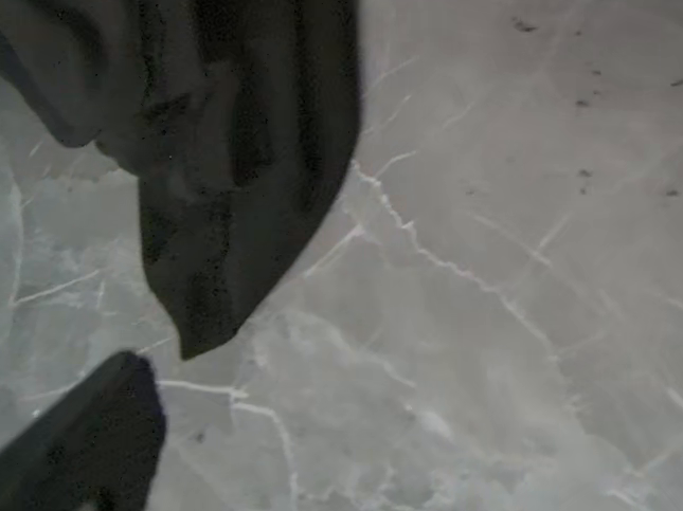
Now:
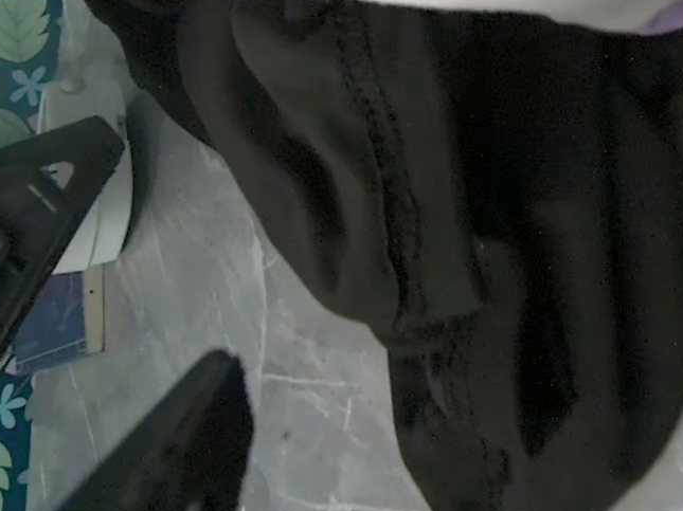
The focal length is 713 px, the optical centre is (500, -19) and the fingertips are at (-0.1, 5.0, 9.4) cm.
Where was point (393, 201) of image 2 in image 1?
[145, 16]
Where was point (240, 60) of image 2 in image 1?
out of view
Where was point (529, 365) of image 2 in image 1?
[240, 134]
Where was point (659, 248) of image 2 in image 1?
[332, 68]
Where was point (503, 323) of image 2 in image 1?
[222, 103]
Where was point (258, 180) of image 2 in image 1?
[38, 41]
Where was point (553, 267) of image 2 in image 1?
[258, 78]
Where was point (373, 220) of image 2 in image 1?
[130, 35]
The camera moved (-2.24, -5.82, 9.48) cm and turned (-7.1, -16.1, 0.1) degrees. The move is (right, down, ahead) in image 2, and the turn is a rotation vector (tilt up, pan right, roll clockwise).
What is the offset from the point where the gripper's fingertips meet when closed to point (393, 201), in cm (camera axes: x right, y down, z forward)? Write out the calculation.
Match in image 1: (145, 16)
Lens distortion: small
With the camera's turn undone = (145, 16) rotated by (7.1, 16.1, -0.1) degrees = (369, -72)
Disparity in y = -72 − 201 = -273 px
Pixels from centre = -72 − (-19) = -53 px
Depth = (focal length × move down − pixels from centre × move ahead) / disparity = (713 × (-5.82) − (-53) × 9.48) / (-273) = (-4149.66 − (-502.44)) / (-273) = -3647.22 / (-273) = 13.4 cm
Right of the camera ≈ -2.0 cm
Down from the camera ≈ 3.9 cm
From the fingertips = (right, down, depth) − fingertips = (-2.0, 3.9, 13.4) − (-0.1, 5.0, 9.4) = (-1.9, -1.1, 4.0) cm
Would closing now pinch that exact spot? no
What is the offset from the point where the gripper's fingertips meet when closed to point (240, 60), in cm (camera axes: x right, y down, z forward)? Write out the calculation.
Match in image 1: out of view, so can't triangulate
Depth by eye ≈ 18.2 cm
Right of the camera = (x − centre x) × depth / focal length = (240 − 500) × 18.2 / 713 = -6.6 cm
Down from the camera = (y − centre y) × depth / focal length = (60 − (-19)) × 18.2 / 713 = 2.0 cm
From the fingertips = (right, down, depth) − fingertips = (-6.6, 2.0, 18.2) − (-0.1, 5.0, 9.4) = (-6.5, -3.0, 8.8) cm
Would closing now pinch that exact spot? no
